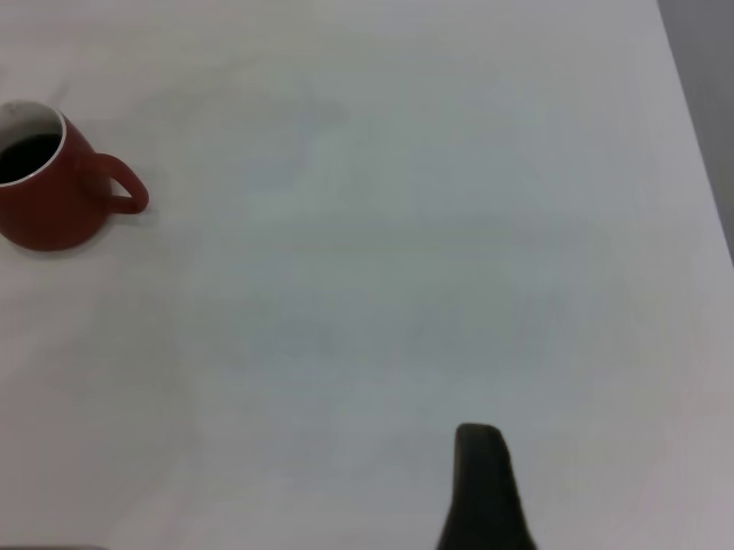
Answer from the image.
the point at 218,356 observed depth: 52cm
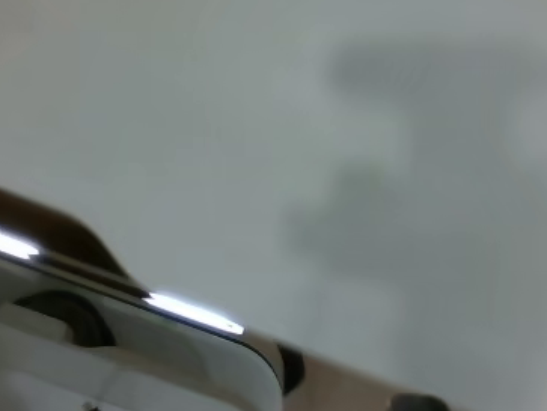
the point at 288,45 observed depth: 48cm
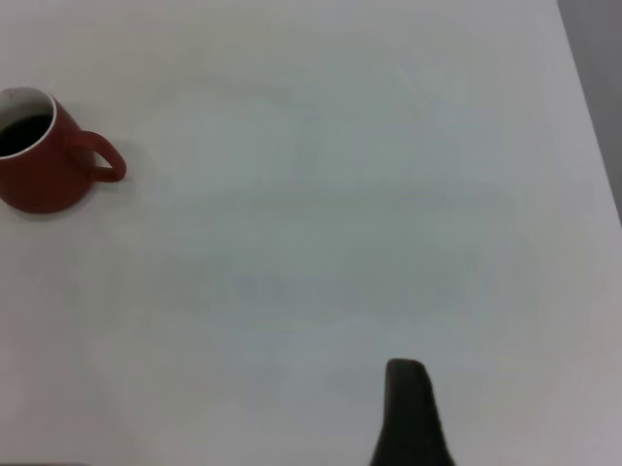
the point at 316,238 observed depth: 55cm
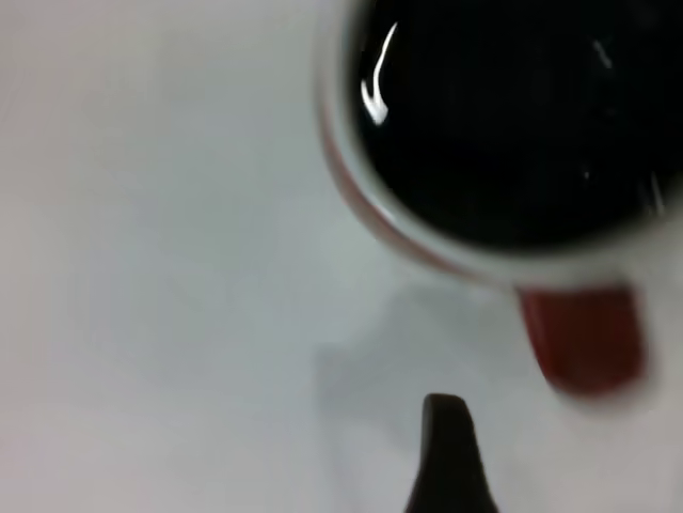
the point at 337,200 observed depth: 22cm
